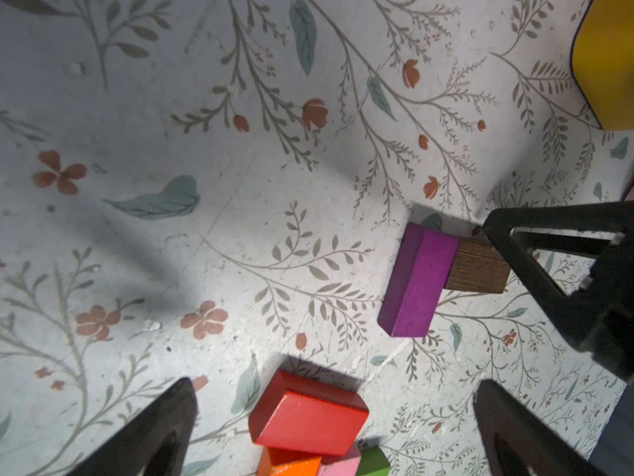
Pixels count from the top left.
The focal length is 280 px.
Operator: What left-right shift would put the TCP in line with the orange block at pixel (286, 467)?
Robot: Left: 2.6 cm
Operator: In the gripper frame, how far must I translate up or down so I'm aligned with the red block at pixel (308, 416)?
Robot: Down: 5.2 cm
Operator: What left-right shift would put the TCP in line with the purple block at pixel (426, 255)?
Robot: Right: 4.7 cm
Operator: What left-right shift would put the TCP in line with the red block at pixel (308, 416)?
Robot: Left: 1.4 cm
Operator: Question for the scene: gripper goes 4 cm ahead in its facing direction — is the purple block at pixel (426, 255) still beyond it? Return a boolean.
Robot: True
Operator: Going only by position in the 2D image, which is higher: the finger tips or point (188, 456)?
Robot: The finger tips
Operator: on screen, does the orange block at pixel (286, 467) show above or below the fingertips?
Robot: Below
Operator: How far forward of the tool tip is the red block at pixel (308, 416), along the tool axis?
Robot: 2.5 cm
